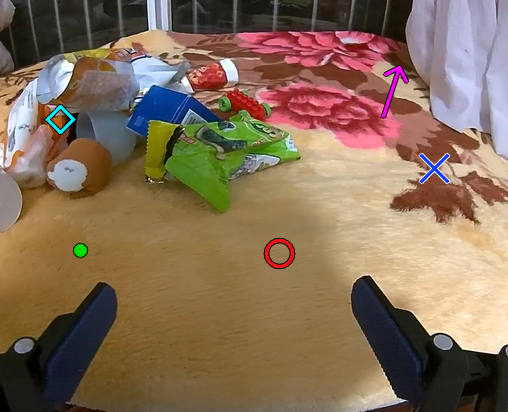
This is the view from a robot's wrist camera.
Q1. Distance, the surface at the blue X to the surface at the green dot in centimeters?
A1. 36 cm

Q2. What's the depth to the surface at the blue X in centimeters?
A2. 30 cm

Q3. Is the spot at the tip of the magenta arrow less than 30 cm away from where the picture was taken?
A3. No

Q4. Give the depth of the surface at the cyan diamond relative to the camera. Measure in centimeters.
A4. 22 cm

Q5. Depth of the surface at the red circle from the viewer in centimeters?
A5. 18 cm

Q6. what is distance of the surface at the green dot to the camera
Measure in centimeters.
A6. 16 cm

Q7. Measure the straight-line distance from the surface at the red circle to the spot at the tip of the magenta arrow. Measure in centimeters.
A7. 59 cm

